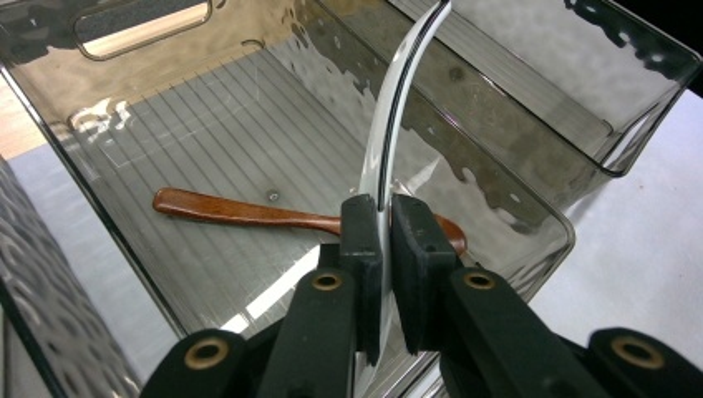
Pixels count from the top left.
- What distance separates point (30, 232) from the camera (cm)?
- 17.3 cm
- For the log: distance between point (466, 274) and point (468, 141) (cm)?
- 12.1 cm
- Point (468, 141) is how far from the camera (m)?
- 0.179 m
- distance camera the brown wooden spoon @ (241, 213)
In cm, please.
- 21.1 cm
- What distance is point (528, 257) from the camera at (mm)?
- 187 mm
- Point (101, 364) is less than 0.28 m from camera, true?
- yes
